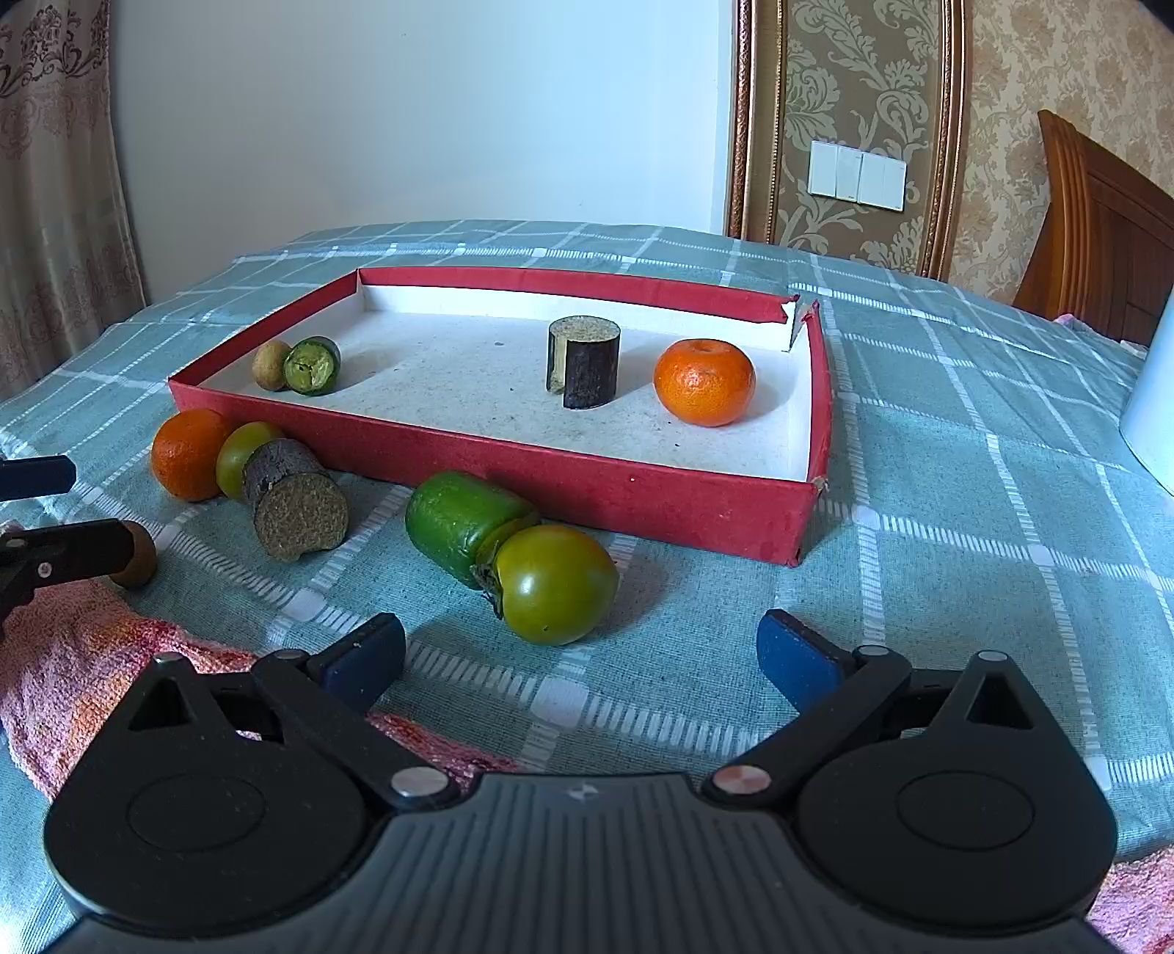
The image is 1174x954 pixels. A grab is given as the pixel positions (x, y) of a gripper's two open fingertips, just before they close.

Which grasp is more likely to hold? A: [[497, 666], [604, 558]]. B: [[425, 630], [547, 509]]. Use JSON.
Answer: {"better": "A", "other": "blocked"}

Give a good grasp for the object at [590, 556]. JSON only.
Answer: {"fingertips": [[393, 535], [638, 622]]}

